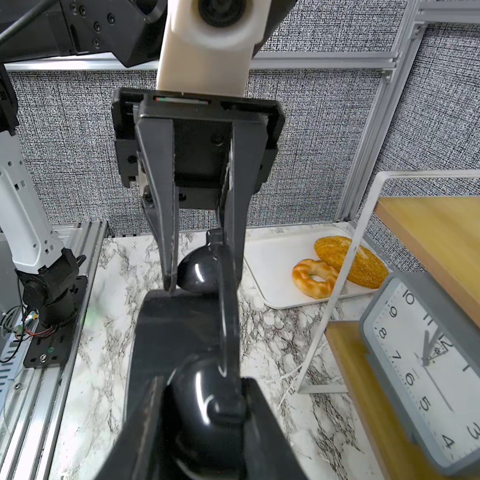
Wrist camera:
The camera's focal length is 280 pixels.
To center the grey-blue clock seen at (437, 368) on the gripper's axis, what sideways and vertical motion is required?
right by 209 millimeters and down by 122 millimeters
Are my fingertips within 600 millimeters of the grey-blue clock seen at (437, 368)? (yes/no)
yes
